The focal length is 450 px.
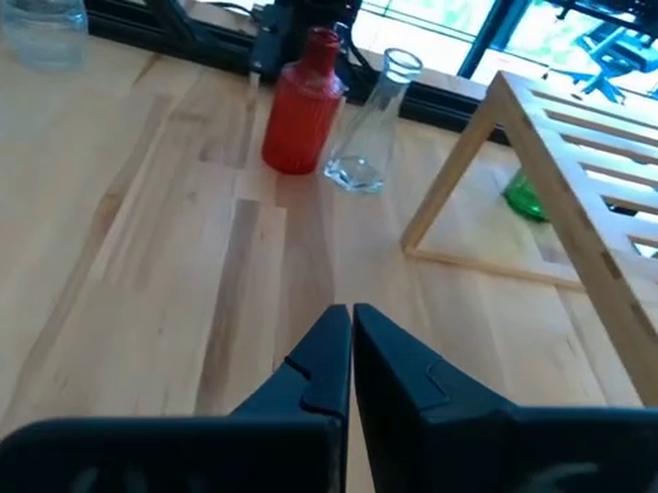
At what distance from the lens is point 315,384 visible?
0.215 feet

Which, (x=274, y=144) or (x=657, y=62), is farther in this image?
(x=657, y=62)

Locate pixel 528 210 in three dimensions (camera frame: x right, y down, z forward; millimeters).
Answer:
(222, -40, 504)

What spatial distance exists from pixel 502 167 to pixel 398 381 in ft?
1.83

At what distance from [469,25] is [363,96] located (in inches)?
118.34

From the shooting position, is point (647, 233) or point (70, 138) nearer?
point (647, 233)

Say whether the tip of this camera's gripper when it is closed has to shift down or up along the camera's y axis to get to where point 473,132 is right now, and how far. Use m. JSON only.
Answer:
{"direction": "up", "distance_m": 0.101}

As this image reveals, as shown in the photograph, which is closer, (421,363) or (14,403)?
(421,363)

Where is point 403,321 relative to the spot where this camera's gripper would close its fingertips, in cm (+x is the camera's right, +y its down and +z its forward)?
(5.2, 4.0, 24.1)

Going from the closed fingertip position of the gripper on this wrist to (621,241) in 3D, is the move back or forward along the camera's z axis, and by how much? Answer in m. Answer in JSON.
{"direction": "forward", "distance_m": 0.084}

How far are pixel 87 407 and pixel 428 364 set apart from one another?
23.4cm

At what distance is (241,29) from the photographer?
61.2 cm

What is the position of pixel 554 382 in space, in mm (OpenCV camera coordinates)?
(176, 107, 354)

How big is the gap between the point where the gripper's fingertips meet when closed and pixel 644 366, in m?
0.12

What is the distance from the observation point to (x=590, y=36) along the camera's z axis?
119.94 inches

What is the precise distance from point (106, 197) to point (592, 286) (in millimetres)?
330

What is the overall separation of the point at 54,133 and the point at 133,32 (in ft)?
0.64

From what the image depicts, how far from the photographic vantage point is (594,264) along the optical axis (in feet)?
0.63

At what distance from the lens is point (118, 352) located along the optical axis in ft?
0.87

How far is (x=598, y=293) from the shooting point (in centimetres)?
18.6

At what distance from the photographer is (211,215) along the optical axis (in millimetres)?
365

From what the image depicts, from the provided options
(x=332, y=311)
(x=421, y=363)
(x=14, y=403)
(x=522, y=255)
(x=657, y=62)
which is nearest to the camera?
(x=421, y=363)

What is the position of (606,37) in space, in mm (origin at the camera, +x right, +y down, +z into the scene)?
(1853, -1399, 3026)

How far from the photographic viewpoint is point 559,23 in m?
3.04

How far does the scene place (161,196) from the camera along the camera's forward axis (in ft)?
1.19

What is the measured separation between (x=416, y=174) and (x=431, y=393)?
1.491 ft

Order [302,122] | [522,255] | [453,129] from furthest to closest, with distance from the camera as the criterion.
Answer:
[453,129] > [522,255] > [302,122]
